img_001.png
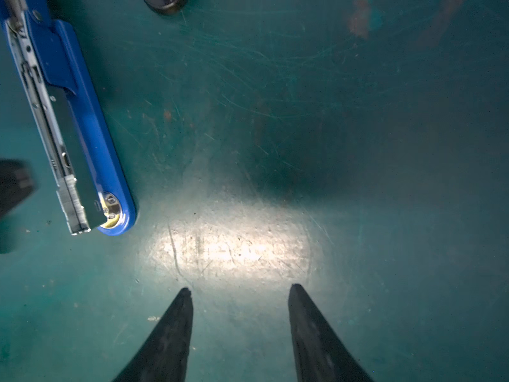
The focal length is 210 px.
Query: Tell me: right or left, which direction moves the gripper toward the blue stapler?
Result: left
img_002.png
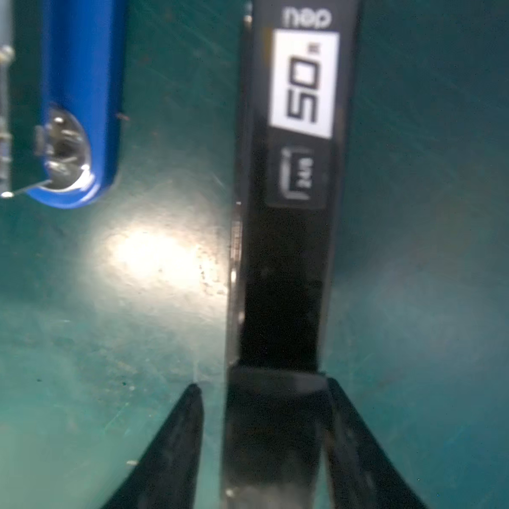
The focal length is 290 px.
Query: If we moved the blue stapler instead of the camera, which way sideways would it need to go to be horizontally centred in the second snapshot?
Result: right
